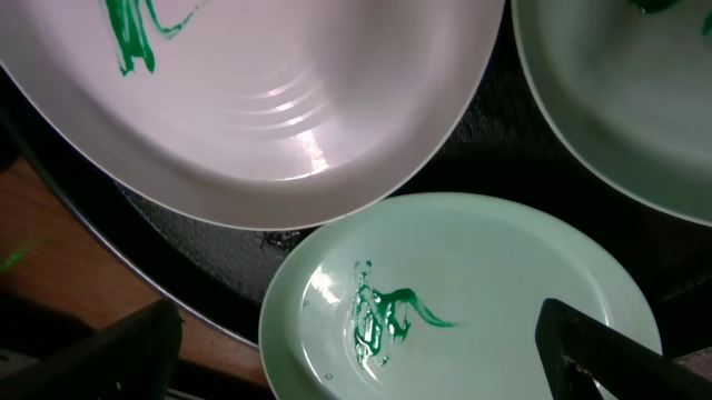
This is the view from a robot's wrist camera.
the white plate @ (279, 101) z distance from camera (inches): 6.0
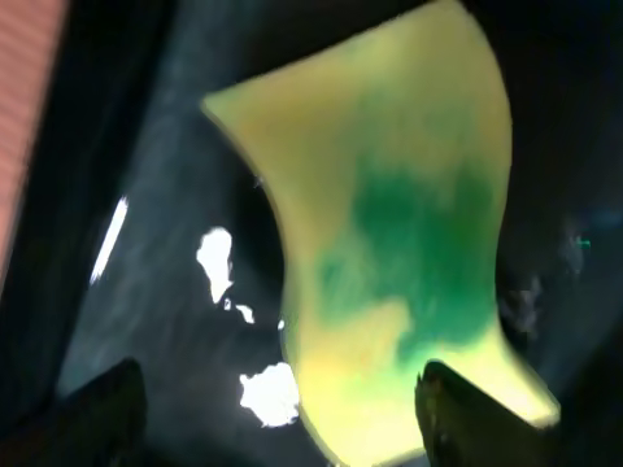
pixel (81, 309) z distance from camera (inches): 6.0
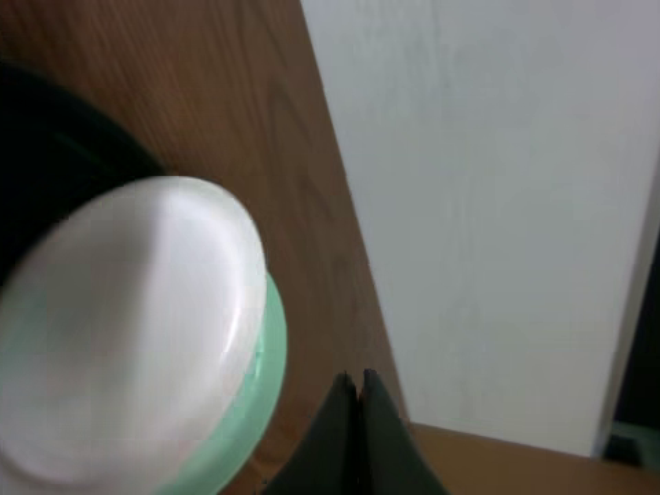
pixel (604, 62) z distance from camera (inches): 15.7
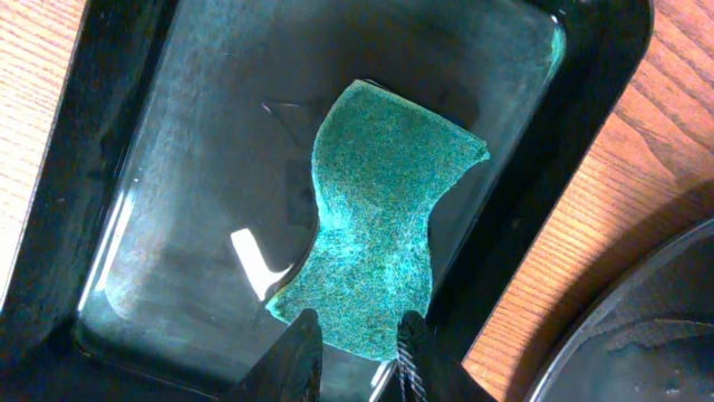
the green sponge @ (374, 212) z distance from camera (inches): 6.5
